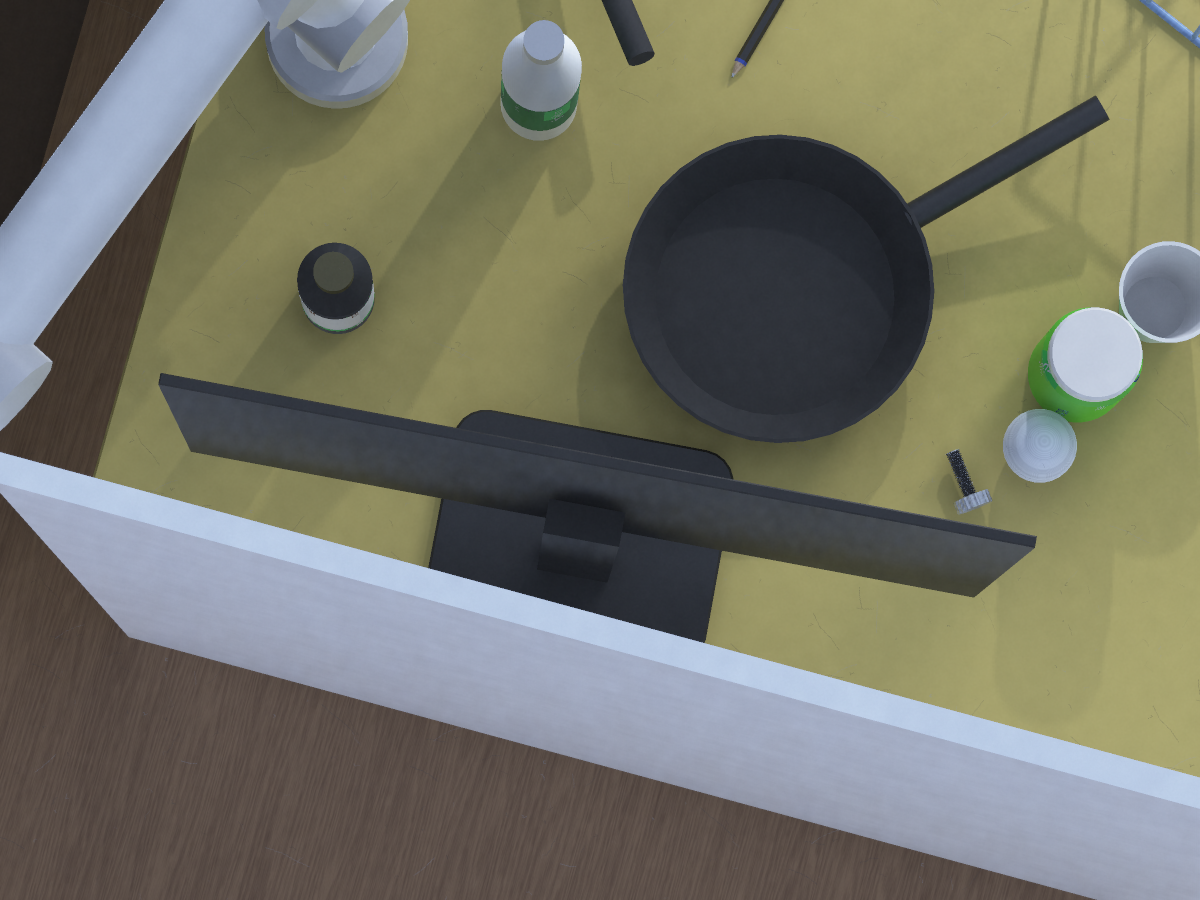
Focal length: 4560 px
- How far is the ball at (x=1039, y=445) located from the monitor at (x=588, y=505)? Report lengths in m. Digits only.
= 0.42
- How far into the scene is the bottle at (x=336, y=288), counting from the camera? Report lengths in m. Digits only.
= 3.41
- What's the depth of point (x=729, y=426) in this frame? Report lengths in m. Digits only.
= 3.49
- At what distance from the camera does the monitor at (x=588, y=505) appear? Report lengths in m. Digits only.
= 3.25
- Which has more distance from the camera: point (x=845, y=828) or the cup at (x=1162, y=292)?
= point (x=845, y=828)
